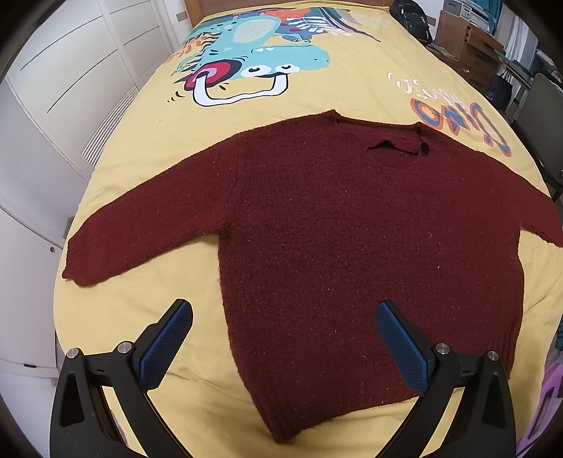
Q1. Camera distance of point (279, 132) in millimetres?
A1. 358 millimeters

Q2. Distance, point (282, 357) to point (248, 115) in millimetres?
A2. 477 millimeters

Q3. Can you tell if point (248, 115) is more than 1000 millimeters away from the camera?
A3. no

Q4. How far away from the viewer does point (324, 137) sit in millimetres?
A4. 349 millimeters

